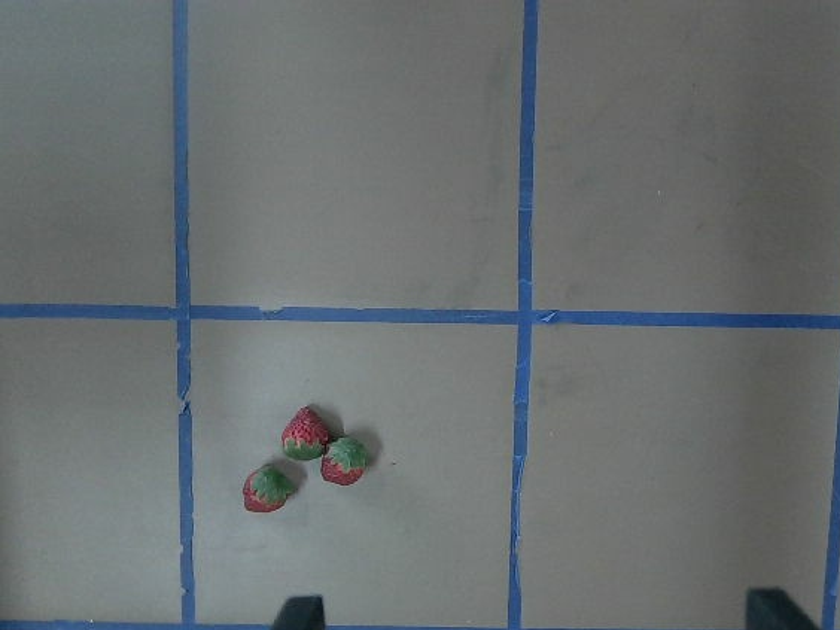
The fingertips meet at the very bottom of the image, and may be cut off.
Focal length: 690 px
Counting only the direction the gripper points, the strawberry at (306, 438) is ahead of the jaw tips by 0.31 m.
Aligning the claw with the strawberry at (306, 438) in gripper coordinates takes 0.13 m left and 0.03 m down.
